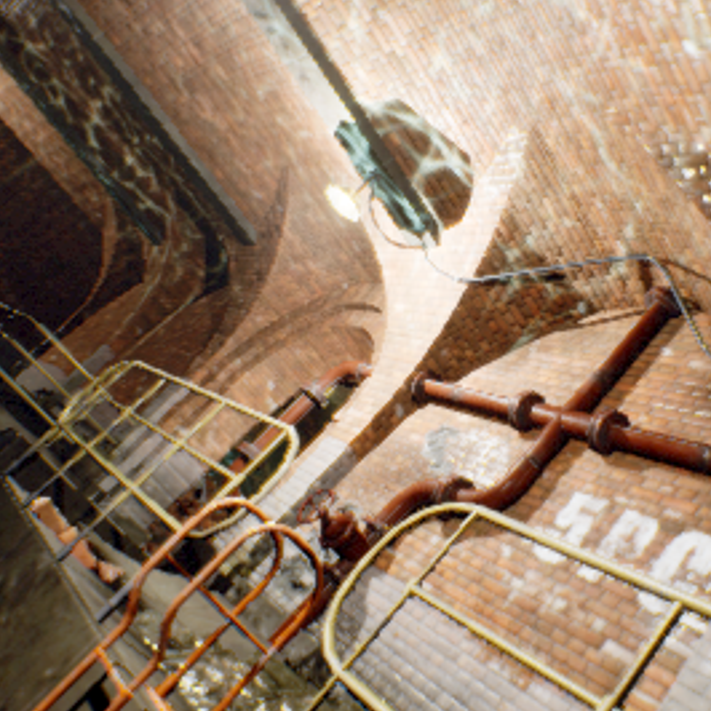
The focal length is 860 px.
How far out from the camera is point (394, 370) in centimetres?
902

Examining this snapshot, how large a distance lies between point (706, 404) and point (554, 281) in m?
2.29

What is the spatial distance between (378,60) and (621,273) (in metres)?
2.95

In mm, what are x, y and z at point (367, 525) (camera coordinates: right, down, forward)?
(146, 1422, 7369)

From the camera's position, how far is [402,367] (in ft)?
29.3

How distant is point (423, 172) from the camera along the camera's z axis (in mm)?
8360

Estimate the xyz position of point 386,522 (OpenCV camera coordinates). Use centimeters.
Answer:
(30, 140, 733)

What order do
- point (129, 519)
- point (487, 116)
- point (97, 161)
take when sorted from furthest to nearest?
1. point (97, 161)
2. point (129, 519)
3. point (487, 116)

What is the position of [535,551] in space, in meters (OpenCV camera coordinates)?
(1.34, 1.42, 6.18)

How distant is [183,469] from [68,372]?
23.6 feet

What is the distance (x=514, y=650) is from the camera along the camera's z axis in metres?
2.61

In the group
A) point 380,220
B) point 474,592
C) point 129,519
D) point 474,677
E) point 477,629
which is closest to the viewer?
point 477,629

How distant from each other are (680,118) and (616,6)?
0.88 m

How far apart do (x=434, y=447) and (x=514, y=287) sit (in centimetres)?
176

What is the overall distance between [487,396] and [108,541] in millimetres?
3560

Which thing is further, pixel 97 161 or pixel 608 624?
pixel 97 161

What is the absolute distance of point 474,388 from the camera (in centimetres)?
843

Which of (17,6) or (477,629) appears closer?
(477,629)

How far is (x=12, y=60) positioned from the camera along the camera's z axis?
52.6 ft

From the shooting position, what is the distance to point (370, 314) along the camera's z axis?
11550mm

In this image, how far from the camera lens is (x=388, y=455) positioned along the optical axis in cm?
845

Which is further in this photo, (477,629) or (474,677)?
(474,677)

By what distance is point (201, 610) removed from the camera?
731cm
